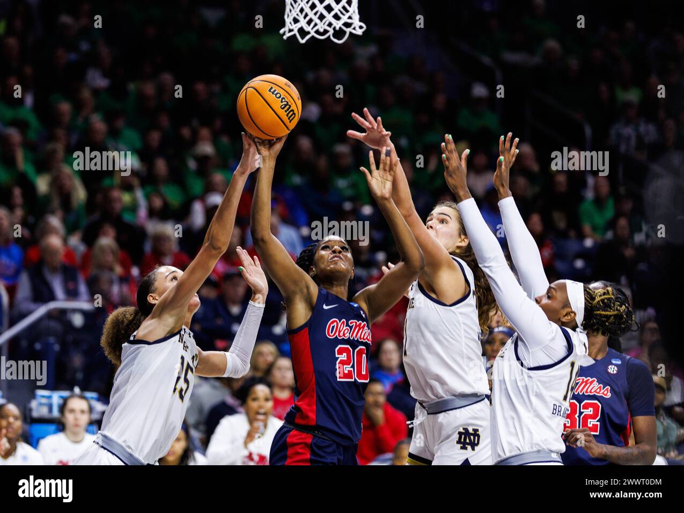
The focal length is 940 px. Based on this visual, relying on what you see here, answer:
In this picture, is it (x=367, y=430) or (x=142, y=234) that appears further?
(x=142, y=234)

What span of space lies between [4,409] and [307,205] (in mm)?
4212

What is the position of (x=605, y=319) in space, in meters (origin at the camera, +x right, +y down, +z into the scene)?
(1.34, 0.32, 4.76)

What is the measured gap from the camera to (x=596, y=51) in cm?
1246

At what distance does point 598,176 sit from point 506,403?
21.6 feet

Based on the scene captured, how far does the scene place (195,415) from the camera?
7.83 m

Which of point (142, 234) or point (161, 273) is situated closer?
point (161, 273)

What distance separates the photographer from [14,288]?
848cm

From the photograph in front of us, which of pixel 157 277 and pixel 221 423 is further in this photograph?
pixel 221 423

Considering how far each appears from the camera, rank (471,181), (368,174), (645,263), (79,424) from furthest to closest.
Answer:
(471,181), (645,263), (79,424), (368,174)

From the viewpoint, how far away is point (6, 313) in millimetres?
7815

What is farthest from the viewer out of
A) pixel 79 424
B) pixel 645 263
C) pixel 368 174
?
pixel 645 263

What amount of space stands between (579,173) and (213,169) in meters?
4.08

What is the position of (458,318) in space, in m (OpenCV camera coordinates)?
(0.61, 0.33, 4.95)

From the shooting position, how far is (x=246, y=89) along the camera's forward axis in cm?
502

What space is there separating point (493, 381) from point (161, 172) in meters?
6.10

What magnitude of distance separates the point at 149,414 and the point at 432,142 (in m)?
6.93

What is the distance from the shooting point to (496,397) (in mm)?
4494

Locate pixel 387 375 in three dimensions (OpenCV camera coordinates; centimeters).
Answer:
(40, 106, 834)

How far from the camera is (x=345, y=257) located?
4.99 metres

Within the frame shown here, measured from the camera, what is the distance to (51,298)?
8.21 meters

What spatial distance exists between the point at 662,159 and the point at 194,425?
6.31 metres

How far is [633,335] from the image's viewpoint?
8.69m
